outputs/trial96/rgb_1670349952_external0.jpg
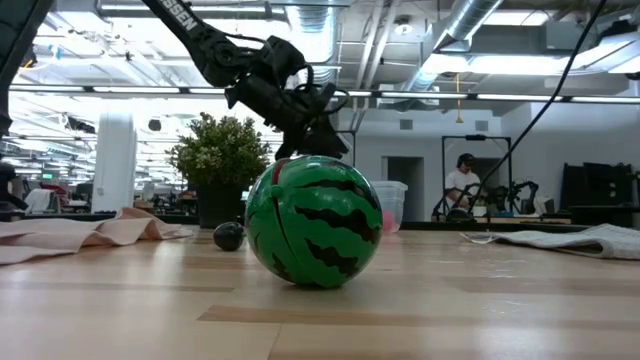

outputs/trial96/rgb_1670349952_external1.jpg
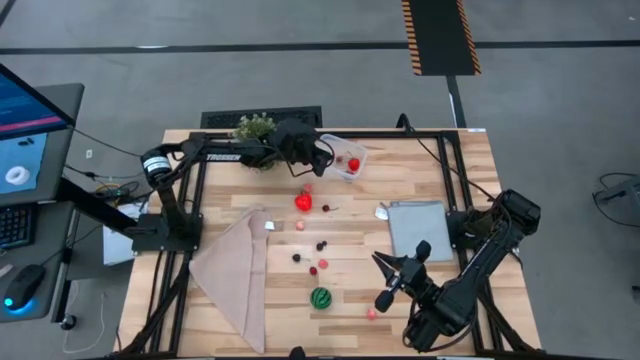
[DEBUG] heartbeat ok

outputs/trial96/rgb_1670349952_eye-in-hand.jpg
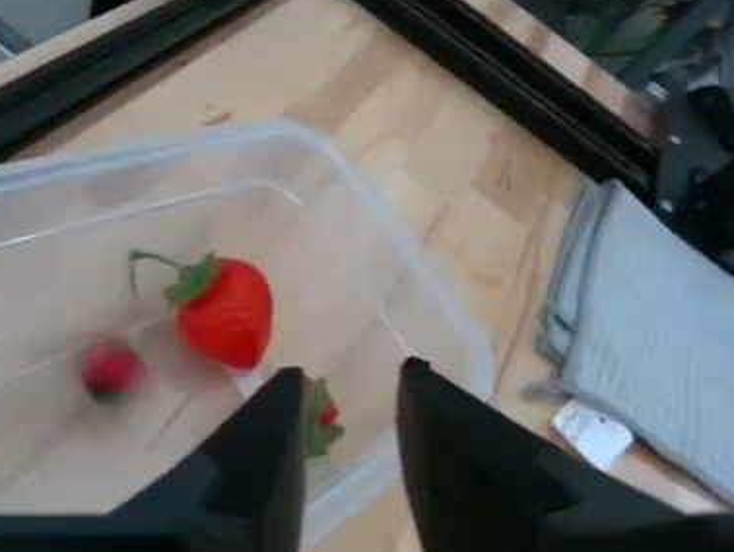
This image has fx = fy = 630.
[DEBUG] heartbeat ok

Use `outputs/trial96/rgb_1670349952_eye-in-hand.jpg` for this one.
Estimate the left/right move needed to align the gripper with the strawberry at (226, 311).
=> 3.5 cm to the left
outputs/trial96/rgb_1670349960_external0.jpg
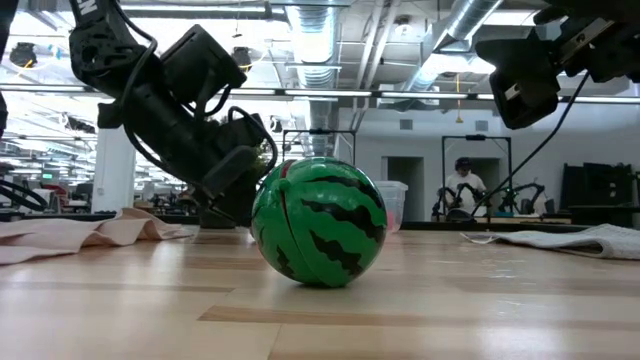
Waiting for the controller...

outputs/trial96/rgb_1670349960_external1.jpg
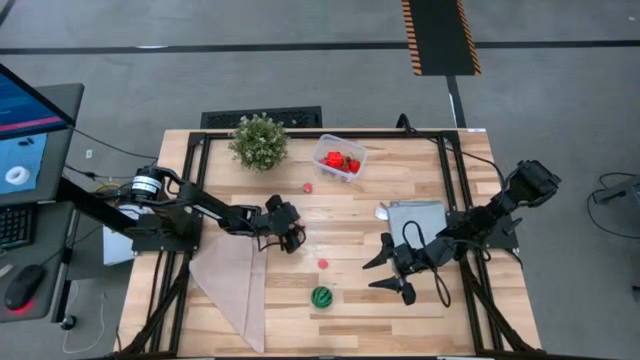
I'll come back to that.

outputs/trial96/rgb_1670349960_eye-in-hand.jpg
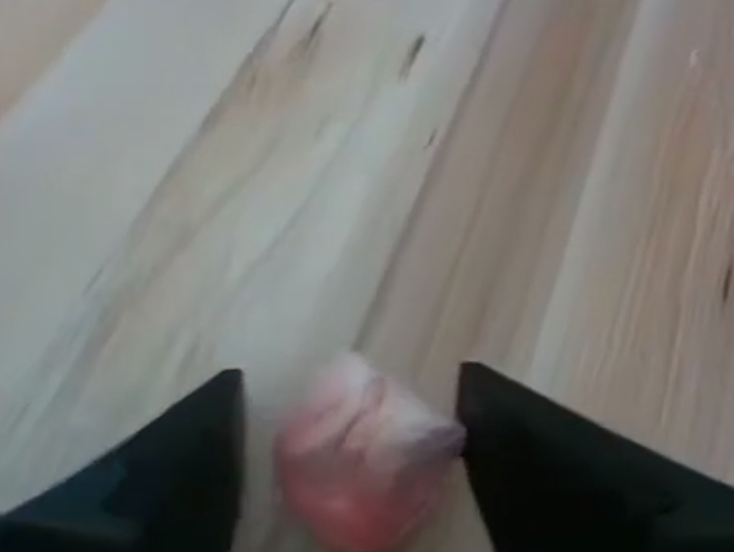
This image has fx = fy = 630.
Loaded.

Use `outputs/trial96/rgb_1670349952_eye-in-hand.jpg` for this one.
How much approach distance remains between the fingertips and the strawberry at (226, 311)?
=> 12.3 cm
